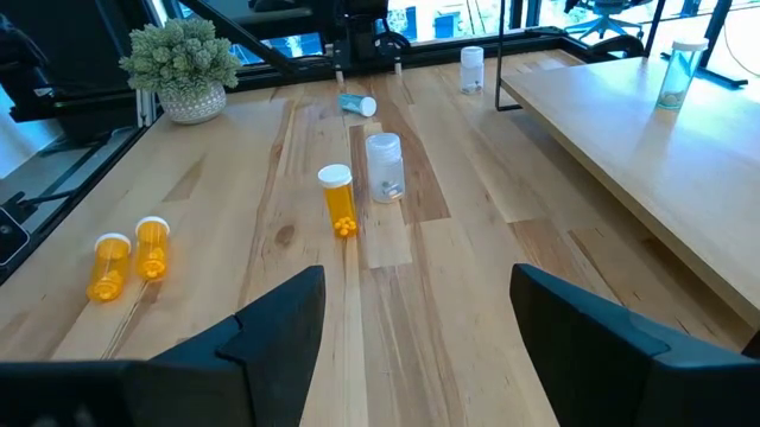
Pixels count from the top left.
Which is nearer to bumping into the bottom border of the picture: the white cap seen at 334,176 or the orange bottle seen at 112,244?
the orange bottle
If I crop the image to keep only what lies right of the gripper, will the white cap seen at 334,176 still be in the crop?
no
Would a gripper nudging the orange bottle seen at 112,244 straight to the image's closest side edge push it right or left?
left
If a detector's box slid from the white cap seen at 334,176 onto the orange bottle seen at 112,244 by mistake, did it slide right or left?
left
